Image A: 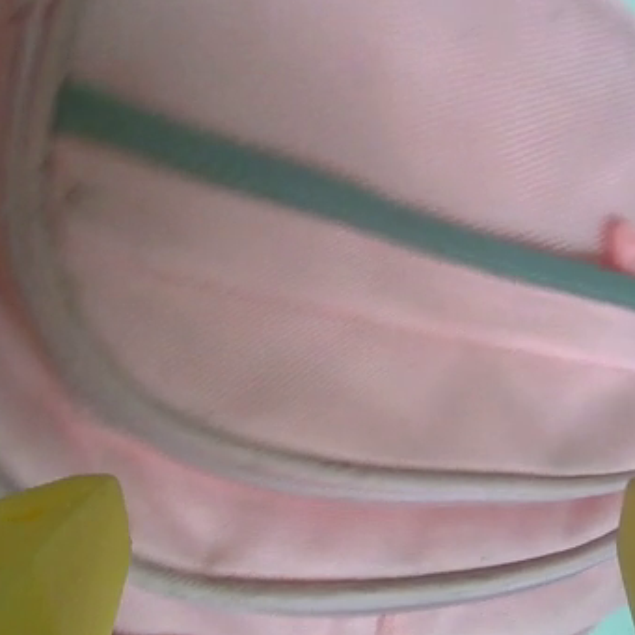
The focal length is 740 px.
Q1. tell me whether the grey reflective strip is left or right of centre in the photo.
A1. Left

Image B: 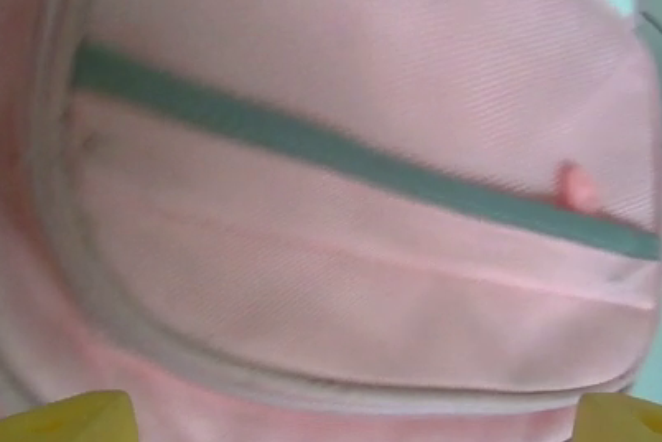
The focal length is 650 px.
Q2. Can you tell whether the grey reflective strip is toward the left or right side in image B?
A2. Left

